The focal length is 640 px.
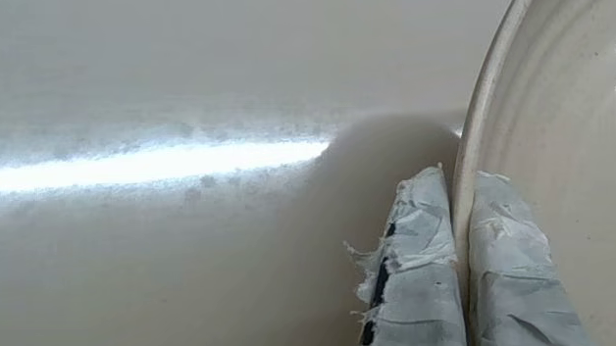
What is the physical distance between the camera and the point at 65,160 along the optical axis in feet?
0.70

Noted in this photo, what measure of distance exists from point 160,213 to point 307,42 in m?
0.08

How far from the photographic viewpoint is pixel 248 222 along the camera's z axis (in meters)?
0.22

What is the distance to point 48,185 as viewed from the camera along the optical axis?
21.1cm

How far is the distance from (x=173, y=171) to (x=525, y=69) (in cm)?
12.3

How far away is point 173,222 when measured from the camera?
21.6 cm

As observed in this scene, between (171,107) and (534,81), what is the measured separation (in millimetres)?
124

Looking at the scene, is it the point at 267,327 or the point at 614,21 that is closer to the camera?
the point at 614,21

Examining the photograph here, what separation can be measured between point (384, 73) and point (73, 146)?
0.362ft

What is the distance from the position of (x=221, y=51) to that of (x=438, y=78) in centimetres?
8.2

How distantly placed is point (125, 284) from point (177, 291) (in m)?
0.02

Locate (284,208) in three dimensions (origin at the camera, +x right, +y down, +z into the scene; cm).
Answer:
(-0.7, 1.3, 22.6)

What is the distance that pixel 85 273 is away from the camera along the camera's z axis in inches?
8.19

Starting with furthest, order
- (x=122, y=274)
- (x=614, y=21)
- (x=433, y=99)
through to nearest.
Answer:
1. (x=433, y=99)
2. (x=122, y=274)
3. (x=614, y=21)

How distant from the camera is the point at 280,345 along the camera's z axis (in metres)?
0.22

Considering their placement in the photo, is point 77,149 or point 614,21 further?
point 77,149

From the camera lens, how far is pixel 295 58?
0.24 meters

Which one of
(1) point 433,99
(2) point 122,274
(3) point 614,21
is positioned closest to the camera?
(3) point 614,21

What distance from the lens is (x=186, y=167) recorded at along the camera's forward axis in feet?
0.73

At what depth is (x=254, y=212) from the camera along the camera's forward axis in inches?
8.79

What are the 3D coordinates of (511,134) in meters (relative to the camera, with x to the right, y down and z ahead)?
(0.048, -0.009, 0.146)

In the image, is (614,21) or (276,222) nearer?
(614,21)

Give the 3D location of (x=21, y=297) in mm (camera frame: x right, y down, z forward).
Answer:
(-85, 38, 203)
